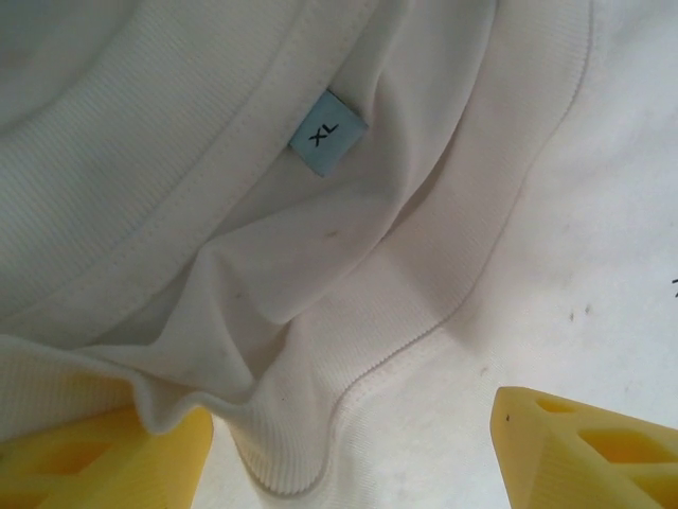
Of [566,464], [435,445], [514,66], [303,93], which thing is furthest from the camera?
[435,445]

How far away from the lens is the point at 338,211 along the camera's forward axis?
9.3 centimetres

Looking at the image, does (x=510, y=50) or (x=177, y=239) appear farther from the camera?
(x=510, y=50)

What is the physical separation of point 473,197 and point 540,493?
69 millimetres

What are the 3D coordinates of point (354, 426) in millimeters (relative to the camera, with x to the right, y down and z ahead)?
(4, 47, 113)

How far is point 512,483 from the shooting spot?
0.278 feet

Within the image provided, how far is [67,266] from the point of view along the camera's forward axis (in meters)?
0.076

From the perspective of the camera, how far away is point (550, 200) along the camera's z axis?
120 millimetres

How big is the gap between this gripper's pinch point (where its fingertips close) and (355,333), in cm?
2.0

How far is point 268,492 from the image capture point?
0.099 m

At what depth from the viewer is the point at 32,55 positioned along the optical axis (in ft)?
0.220

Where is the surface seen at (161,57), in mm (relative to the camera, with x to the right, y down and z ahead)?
(-33, -36, 76)

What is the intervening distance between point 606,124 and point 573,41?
1.05 inches

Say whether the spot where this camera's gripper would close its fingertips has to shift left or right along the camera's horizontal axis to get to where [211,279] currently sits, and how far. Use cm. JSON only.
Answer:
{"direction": "left", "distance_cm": 2.8}

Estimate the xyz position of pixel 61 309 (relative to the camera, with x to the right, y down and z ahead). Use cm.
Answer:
(-5.2, 1.0, 7.7)

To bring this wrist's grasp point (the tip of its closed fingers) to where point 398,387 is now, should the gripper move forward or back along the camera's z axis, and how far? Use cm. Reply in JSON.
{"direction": "forward", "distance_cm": 2.2}

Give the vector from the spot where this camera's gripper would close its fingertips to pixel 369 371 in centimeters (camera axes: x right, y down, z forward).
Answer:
(0.6, -0.4, 1.5)

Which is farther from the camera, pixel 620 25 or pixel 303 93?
pixel 620 25

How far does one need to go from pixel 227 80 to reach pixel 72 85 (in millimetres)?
26

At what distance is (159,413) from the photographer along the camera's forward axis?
7.7 cm

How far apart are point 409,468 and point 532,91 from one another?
11.3 centimetres

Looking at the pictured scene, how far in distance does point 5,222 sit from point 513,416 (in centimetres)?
10.1

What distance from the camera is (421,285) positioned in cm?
11.0

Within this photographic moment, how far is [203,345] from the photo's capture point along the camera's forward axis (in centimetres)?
8.7

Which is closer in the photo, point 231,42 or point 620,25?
point 231,42

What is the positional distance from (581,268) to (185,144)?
0.388 ft

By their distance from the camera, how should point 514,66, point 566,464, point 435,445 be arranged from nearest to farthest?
point 566,464 → point 514,66 → point 435,445
